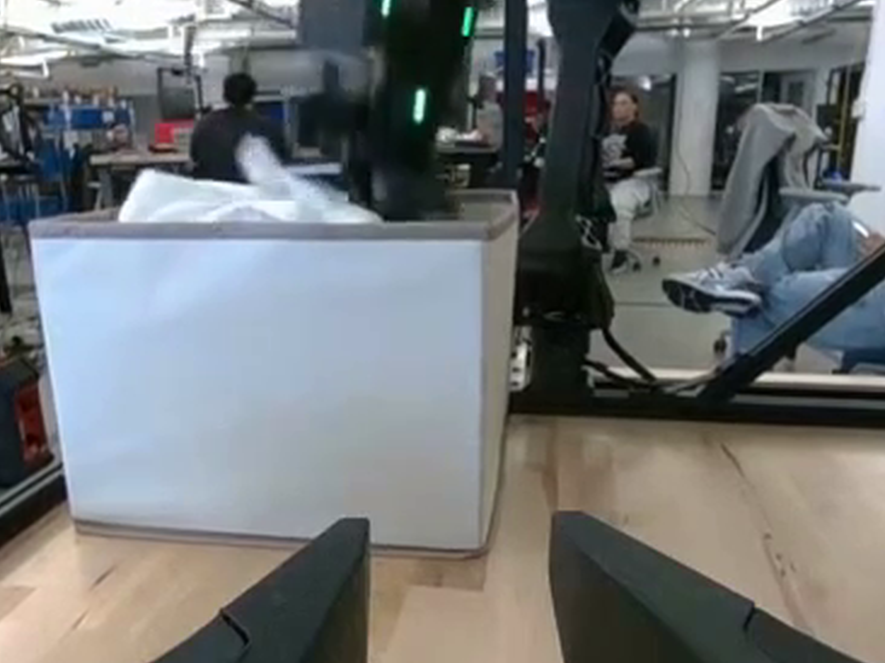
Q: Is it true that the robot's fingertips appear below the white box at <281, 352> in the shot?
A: yes
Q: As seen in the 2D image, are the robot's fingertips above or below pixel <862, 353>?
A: below
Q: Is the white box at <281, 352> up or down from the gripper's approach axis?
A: down
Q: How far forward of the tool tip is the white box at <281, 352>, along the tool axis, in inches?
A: 14.4 in
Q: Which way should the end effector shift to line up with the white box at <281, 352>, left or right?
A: left
